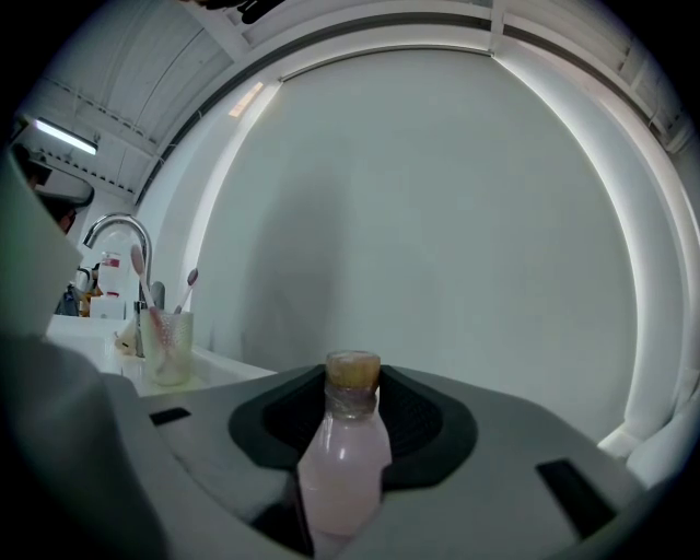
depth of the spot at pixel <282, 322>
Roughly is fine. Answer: 33 cm
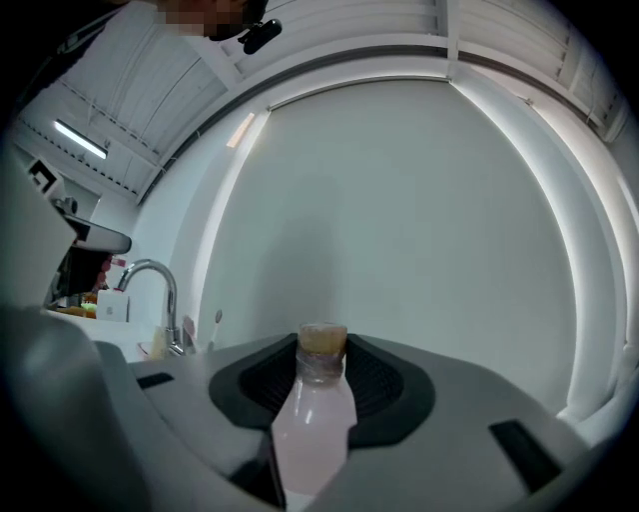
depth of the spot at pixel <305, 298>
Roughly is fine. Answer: 40 cm
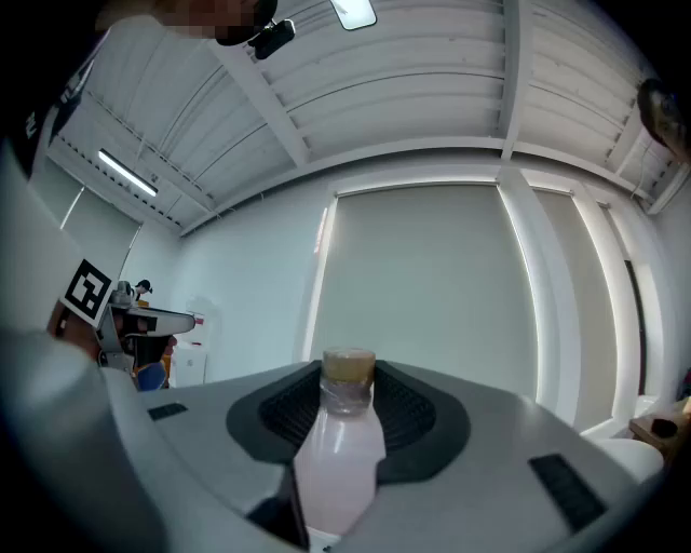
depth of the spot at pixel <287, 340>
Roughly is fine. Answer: 102 cm
